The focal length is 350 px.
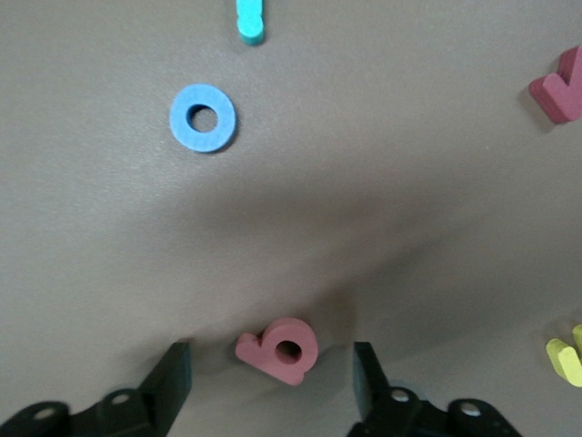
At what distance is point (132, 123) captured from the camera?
13.7 centimetres

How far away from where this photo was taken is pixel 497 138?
0.494 ft

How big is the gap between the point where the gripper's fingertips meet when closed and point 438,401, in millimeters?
82

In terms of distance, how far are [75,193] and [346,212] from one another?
0.110 metres

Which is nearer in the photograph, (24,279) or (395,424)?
(395,424)

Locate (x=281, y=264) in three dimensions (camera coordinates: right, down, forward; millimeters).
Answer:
(-5, 18, 150)

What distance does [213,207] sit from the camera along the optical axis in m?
0.144

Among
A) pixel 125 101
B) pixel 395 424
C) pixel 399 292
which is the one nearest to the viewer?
pixel 395 424

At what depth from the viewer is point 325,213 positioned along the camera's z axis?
5.85 inches

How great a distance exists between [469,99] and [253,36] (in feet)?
0.303

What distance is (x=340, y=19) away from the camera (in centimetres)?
13.8

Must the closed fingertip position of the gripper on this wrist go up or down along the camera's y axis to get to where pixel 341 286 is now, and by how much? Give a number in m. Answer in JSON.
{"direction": "up", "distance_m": 0.034}

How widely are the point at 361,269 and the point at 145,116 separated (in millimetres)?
109

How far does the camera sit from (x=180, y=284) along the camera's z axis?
14.7cm

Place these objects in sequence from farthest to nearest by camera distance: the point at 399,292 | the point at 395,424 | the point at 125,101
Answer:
the point at 399,292
the point at 125,101
the point at 395,424

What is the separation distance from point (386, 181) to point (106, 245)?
0.118 metres

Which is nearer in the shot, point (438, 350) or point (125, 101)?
point (125, 101)

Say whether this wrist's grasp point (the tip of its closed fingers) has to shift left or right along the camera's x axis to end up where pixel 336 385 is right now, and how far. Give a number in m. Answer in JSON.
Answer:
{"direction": "right", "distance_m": 0.030}

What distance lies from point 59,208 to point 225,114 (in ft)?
0.252

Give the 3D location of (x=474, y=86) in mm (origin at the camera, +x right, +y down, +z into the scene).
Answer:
(76, -57, 147)

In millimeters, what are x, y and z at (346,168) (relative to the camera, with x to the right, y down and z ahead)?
(22, -22, 147)

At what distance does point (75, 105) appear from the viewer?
5.29 inches

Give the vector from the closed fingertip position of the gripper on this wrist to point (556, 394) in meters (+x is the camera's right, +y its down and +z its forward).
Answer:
(0.138, 0.021, 0.006)

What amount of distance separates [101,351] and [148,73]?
0.381 ft

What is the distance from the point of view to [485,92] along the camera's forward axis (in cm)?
14.7

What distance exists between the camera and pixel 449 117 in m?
0.148

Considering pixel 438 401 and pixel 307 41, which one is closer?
pixel 307 41
